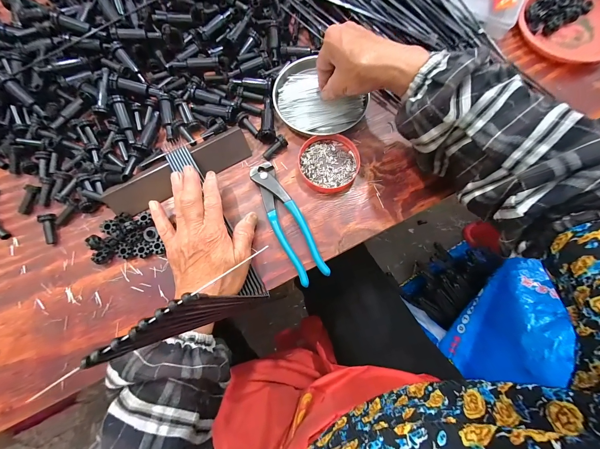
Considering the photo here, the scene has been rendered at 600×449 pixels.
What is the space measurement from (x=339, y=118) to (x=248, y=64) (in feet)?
0.520

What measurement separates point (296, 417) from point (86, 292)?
1.165 feet

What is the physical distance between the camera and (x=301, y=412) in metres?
0.410

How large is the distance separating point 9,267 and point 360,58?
1.610 ft

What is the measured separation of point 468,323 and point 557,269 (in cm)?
71.6

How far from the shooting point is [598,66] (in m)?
0.388

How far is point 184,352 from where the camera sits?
22.7 centimetres

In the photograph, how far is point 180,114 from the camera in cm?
36.2

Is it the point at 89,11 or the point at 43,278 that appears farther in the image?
the point at 89,11

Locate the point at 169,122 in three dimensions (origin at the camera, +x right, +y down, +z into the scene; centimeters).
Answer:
(-18.2, -14.3, 35.4)

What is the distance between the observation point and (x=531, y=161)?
0.714ft

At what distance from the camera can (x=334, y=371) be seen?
453mm

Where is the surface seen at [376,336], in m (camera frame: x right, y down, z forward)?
(0.126, 0.186, 0.420)

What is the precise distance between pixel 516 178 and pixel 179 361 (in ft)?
1.070

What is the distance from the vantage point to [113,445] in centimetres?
20.0

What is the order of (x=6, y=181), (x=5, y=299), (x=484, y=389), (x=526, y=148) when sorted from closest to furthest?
1. (x=484, y=389)
2. (x=526, y=148)
3. (x=5, y=299)
4. (x=6, y=181)

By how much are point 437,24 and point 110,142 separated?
0.498m

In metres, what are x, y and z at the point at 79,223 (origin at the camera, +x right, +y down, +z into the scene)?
(-0.290, -0.001, 0.333)

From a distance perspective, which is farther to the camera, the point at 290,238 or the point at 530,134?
the point at 290,238

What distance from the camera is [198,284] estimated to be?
0.266 metres

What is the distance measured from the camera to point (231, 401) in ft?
1.455

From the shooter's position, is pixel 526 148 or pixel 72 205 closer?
pixel 526 148

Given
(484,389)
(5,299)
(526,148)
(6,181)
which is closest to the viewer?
(484,389)
